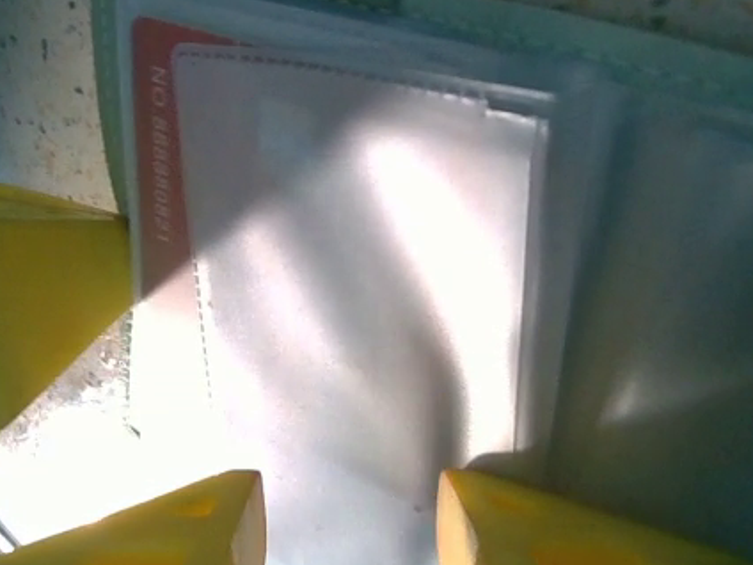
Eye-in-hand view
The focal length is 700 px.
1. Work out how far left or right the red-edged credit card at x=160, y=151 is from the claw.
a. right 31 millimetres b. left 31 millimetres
b. left 31 millimetres
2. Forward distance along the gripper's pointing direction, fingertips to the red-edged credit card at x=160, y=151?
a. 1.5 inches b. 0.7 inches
a. 1.5 inches
